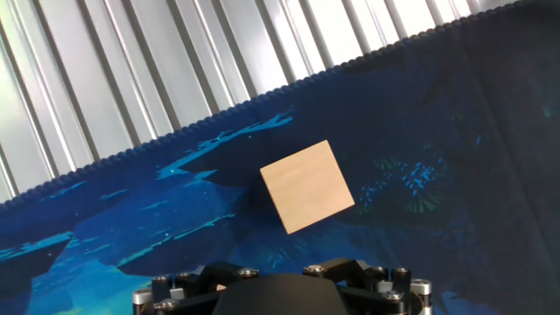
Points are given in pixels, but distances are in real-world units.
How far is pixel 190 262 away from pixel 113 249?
0.237 ft

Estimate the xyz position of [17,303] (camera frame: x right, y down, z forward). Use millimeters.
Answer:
(-246, 130, 364)

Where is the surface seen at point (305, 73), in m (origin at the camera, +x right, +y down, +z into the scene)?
(0.022, -0.089, 0.392)

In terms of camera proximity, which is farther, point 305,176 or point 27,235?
point 27,235

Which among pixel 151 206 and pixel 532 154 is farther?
pixel 532 154

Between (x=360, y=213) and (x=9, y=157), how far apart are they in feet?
1.11

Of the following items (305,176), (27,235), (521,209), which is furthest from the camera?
(521,209)

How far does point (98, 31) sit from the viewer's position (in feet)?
1.25

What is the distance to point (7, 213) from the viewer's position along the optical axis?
1.206 feet

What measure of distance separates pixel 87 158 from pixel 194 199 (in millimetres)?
107

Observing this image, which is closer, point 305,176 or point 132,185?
point 305,176

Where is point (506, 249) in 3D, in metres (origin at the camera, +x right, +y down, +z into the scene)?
(0.221, 0.086, 0.394)

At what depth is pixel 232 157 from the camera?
1.255ft

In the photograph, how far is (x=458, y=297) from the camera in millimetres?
389

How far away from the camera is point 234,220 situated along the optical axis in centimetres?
38.0

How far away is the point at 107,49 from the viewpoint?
15.01 inches

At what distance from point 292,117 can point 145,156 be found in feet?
0.48

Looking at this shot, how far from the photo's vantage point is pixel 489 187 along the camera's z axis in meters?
0.40

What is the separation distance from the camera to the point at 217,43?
38.8 centimetres

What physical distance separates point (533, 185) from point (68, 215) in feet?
1.49

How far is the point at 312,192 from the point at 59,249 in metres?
0.24

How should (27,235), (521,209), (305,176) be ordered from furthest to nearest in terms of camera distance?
1. (521,209)
2. (27,235)
3. (305,176)

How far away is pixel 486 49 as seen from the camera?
0.40m
